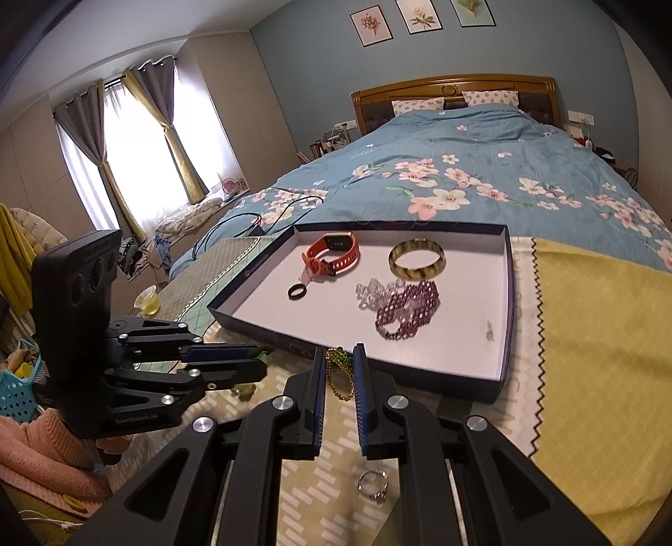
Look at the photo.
Camera-to-spot at pixel (398, 331) range? Measure in m.
Answer: From the viewpoint of this photo, the spot at pixel (398, 331) is 0.21 meters away.
Please tell me the depth of the spot at pixel (278, 83) as seen from the camera. Measure in m.
Answer: As far as I can tell, the spot at pixel (278, 83) is 2.15 meters from the camera.
The spot at pixel (251, 122) is how far from the camera? Measure in m.
Answer: In camera coordinates, the spot at pixel (251, 122) has a depth of 2.17 meters.
What distance is the spot at pixel (225, 148) from the camera at? Measure in m.
Answer: As far as I can tell, the spot at pixel (225, 148) is 2.11 meters from the camera.
Quick one: depth of the spot at pixel (193, 153)? Measure in m.
Answer: The z-distance from the camera to the spot at pixel (193, 153) is 2.06 meters.
Say whether the spot at pixel (132, 221) is located less than 3 meters from the camera that shot this. Yes or no?
Answer: yes
Camera-to-spot at pixel (340, 475) range? Measure in m.
Answer: Measured from the camera, the spot at pixel (340, 475) is 0.13 meters away.
